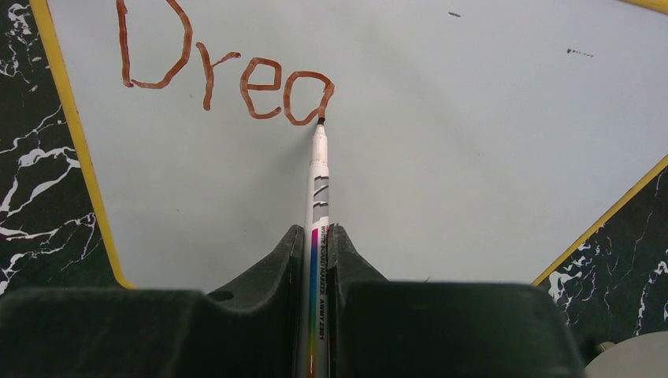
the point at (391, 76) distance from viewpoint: 17.1 cm
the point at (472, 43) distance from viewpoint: 16.3 cm
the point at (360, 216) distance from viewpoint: 23.5 cm
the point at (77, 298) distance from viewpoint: 3.2 cm
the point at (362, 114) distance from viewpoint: 18.4 cm
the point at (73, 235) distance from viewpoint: 29.1 cm
